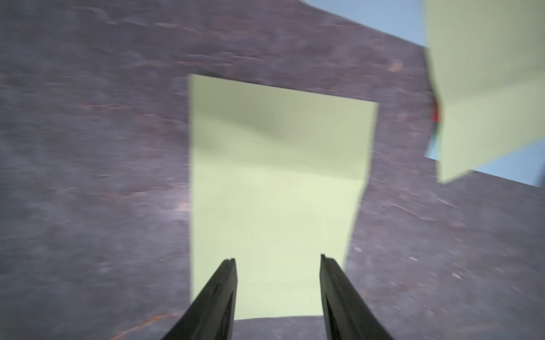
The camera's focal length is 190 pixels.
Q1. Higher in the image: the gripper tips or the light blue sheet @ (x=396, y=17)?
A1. The light blue sheet @ (x=396, y=17) is higher in the image.

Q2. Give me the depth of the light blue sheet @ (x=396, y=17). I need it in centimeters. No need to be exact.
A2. About 15 cm.

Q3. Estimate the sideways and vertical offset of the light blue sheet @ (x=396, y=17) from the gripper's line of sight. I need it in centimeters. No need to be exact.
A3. The offset is 9 cm to the right and 12 cm up.

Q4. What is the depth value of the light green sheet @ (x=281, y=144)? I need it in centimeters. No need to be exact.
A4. The light green sheet @ (x=281, y=144) sits about 15 cm away.

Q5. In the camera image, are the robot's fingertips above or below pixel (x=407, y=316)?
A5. In the camera image, the robot's fingertips are above pixel (x=407, y=316).

